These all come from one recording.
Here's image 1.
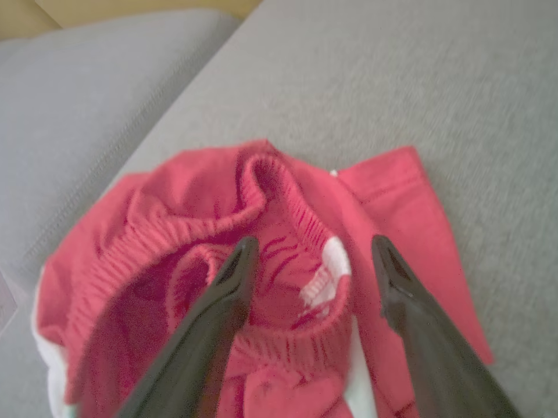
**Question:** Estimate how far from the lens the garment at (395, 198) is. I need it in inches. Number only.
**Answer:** 5.2

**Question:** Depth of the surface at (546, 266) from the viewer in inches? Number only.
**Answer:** 4.4

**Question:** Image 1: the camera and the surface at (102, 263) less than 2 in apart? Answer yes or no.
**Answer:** No.

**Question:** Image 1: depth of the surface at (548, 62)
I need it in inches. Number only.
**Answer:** 6.2

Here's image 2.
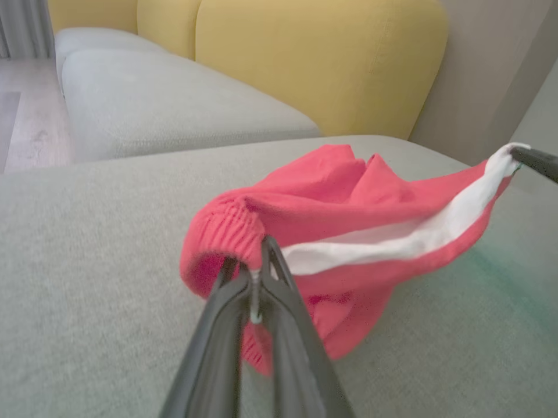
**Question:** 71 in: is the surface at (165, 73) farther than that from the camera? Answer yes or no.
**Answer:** No.

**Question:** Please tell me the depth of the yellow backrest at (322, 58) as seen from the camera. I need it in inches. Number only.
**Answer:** 32.1

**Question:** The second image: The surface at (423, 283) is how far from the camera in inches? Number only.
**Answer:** 9.8

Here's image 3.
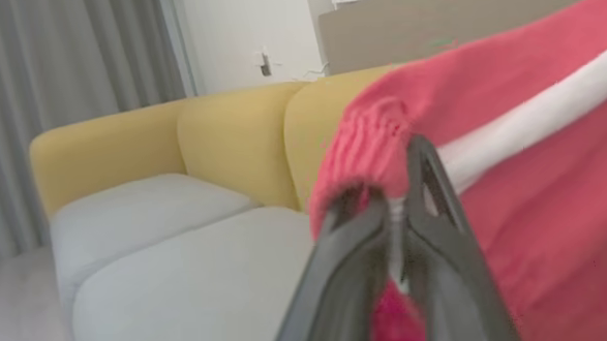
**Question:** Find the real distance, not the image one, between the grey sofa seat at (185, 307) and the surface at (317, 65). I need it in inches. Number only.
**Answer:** 44.7

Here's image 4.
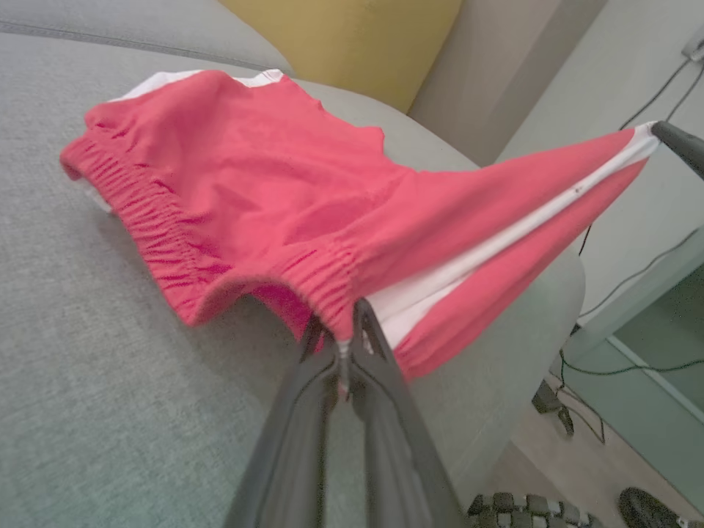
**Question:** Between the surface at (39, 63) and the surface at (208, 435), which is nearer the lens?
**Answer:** surface at (208, 435)

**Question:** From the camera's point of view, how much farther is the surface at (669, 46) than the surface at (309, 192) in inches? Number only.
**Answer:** 24.0

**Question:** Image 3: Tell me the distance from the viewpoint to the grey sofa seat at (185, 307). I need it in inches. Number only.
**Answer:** 37.3

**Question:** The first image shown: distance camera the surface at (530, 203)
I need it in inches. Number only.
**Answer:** 5.0

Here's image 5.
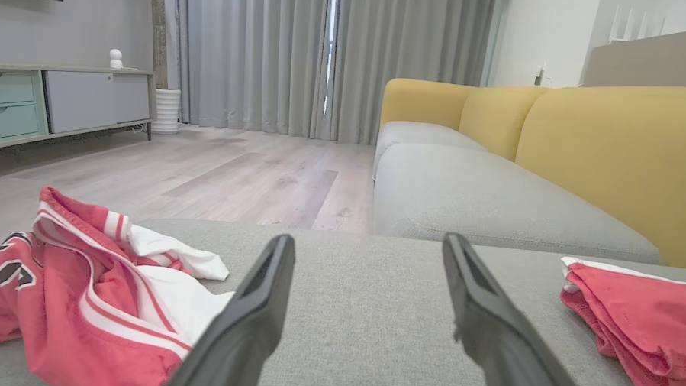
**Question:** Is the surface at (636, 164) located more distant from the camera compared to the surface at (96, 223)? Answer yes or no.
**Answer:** Yes.

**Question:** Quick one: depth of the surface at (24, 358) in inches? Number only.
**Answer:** 10.2

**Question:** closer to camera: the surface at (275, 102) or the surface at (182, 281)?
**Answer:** surface at (182, 281)

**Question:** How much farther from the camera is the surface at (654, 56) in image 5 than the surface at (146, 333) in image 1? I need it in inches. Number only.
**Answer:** 46.4

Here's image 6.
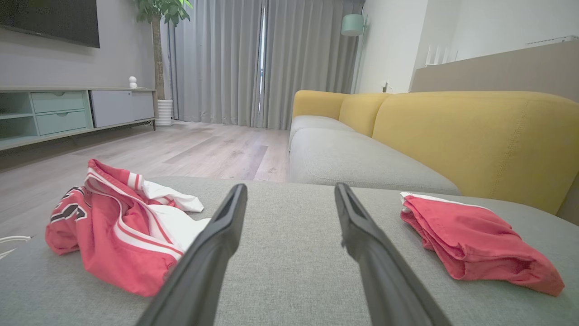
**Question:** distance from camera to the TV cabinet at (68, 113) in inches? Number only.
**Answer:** 63.4

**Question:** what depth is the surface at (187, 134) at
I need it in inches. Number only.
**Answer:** 108.4

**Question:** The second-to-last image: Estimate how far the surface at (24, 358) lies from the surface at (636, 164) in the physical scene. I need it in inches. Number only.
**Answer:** 45.8

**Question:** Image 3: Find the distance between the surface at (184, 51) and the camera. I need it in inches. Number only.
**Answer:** 130.5

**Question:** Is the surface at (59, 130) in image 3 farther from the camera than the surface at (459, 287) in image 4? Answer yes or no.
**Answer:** Yes.

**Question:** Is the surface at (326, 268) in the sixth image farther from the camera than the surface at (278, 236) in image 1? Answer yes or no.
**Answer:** Yes.

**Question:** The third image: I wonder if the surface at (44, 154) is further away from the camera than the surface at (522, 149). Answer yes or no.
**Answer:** Yes.

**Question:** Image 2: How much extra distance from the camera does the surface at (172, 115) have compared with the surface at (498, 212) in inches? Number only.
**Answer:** 7.1

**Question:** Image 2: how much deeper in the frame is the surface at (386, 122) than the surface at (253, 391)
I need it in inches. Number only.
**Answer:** 26.9

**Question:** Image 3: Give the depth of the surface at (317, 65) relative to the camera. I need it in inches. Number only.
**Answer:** 73.3

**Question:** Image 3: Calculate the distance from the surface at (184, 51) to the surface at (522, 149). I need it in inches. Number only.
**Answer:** 132.9

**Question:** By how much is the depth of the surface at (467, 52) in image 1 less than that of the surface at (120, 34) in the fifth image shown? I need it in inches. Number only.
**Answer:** 110.7

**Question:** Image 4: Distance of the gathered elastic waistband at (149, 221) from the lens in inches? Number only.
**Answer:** 5.5

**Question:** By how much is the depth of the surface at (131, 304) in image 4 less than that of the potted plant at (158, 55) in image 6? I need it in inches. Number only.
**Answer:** 107.3

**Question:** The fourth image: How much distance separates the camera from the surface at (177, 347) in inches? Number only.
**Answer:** 5.5

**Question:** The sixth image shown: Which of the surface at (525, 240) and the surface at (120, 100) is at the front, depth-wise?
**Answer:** surface at (525, 240)

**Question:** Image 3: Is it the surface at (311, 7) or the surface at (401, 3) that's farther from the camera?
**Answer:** surface at (311, 7)

